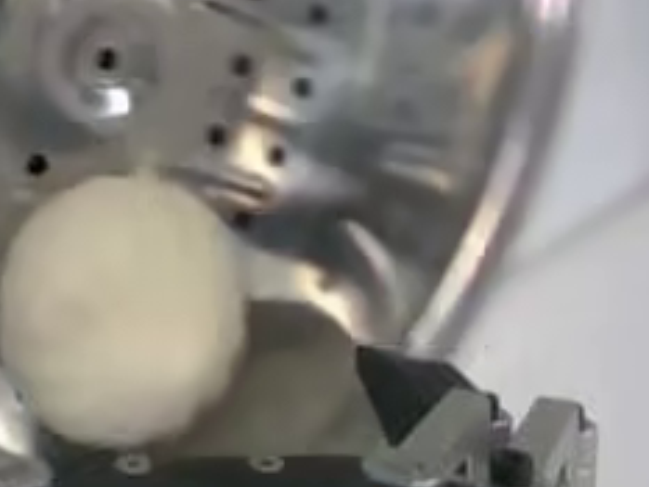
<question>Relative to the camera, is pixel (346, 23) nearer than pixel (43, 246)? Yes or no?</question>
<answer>no</answer>
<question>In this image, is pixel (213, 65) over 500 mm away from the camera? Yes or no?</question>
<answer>no</answer>
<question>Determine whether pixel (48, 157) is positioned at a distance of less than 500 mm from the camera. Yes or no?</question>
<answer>yes</answer>
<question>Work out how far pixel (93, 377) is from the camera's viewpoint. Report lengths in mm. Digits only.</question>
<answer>232</answer>
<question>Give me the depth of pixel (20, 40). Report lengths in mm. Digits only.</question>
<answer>230</answer>
